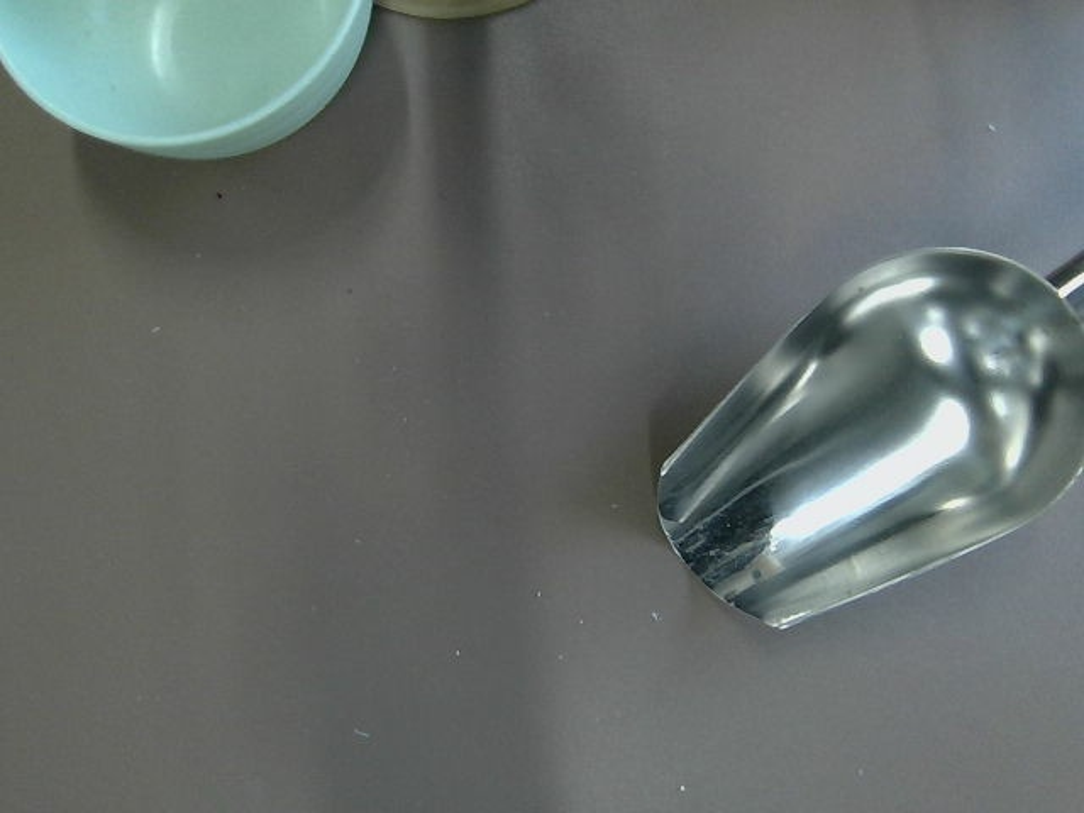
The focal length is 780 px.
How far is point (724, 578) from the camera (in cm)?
28.7
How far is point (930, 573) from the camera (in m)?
0.29
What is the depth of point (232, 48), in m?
0.31
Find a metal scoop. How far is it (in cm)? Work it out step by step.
Position in the image: (908, 427)
Opposite edges: (831, 295), (946, 560)
Apparent size = √((946 − 831)² + (560 − 295)²) = 289 px
Physical size ≈ 10.1 cm
Distance from the camera = focal length × physical size / apparent size = 780 × 10.1 / 289 = 27.3 cm
